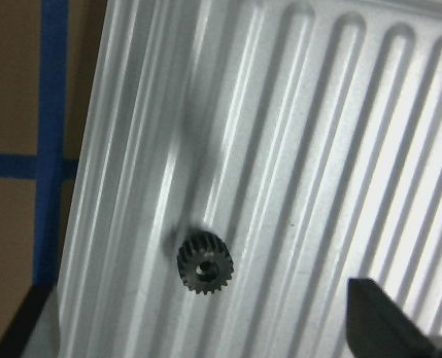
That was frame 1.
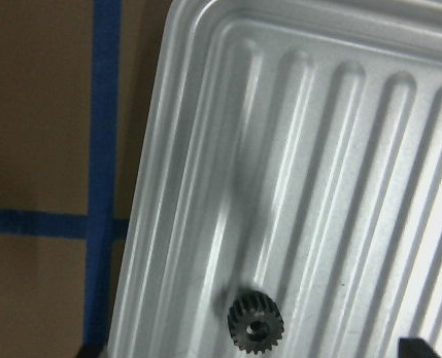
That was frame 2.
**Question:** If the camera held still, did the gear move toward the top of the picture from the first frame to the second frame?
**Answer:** no

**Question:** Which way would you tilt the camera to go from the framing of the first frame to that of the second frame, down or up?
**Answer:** up

